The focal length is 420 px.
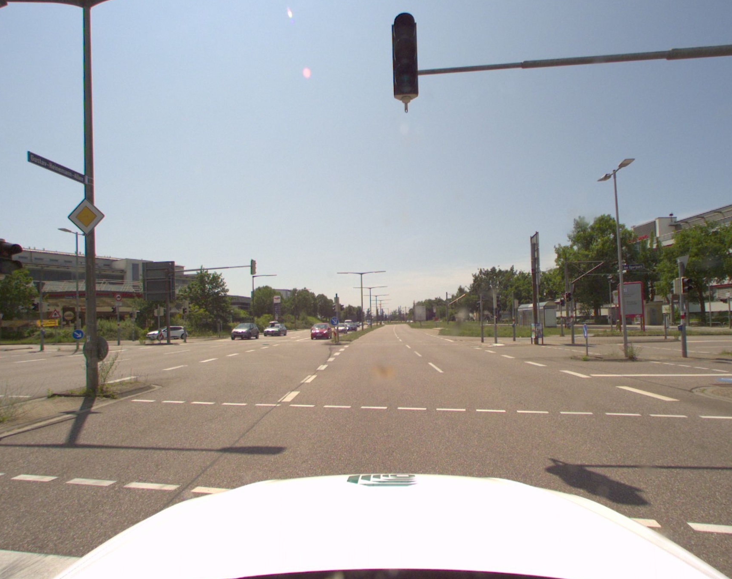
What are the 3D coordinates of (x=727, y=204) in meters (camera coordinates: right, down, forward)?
(47.34, -10.88, 54.16)

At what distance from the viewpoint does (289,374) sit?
1256 cm

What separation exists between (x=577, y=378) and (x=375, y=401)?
5970 mm

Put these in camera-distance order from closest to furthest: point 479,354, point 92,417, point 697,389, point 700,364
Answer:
point 92,417 < point 697,389 < point 700,364 < point 479,354

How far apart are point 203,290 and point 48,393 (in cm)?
5131

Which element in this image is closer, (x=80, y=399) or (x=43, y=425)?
(x=43, y=425)

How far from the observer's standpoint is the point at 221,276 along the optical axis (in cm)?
6184

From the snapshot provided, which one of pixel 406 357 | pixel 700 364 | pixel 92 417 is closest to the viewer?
pixel 92 417

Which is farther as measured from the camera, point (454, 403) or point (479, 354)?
point (479, 354)

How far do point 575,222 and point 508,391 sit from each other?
194 feet

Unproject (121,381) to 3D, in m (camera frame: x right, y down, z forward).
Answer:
(-6.04, 2.28, 10.30)

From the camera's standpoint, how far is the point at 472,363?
47.4 ft

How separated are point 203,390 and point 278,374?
2.97 meters

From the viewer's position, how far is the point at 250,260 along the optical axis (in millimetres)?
33511

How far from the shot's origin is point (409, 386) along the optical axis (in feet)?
31.8

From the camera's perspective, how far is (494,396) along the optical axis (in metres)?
8.19

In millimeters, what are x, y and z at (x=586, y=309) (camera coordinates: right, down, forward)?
(38977, 3497, 72582)

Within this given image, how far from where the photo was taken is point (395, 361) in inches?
621

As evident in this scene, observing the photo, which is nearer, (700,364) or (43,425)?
(43,425)

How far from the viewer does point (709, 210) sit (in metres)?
56.8

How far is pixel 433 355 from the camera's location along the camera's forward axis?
728 inches

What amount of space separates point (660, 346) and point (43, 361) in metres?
28.5

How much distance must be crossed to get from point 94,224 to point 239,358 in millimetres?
9825
